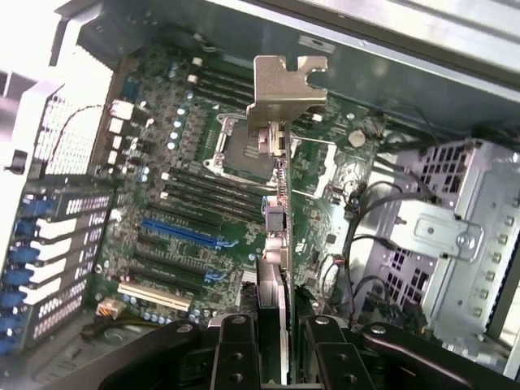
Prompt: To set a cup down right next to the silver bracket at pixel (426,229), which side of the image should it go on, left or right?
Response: right

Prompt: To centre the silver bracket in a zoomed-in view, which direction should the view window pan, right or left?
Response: right

